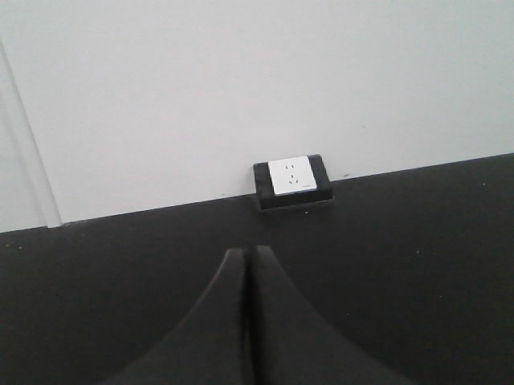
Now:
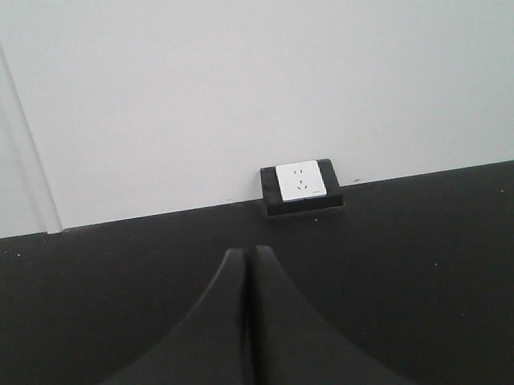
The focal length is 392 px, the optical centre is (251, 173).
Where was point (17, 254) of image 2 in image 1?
[18, 247]
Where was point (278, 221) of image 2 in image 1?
[270, 214]
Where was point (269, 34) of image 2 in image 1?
[261, 35]
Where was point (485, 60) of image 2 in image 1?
[467, 60]
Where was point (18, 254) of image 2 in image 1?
[20, 247]
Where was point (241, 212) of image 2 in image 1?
[235, 206]
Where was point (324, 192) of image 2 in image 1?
[314, 186]
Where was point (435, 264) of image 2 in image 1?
[416, 252]
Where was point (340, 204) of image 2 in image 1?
[330, 197]
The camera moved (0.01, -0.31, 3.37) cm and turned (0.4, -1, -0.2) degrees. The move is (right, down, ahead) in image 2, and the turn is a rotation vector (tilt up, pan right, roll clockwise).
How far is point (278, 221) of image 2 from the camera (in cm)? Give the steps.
In image 1: (270, 214)
Lens distortion: small
With the camera's turn undone = (270, 214) rotated by (-0.4, 1, 0.2) degrees = (277, 217)
Disparity in y = 217 − 221 = -4 px, too small to triangulate
Depth ≈ 71.7 cm
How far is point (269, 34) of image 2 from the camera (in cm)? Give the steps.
In image 1: (261, 35)
Lens distortion: small
With the camera's turn undone = (261, 35) rotated by (-0.4, 1, 0.2) degrees = (268, 38)
Disparity in y = 38 − 34 = 4 px, too small to triangulate
Depth ≈ 71.0 cm
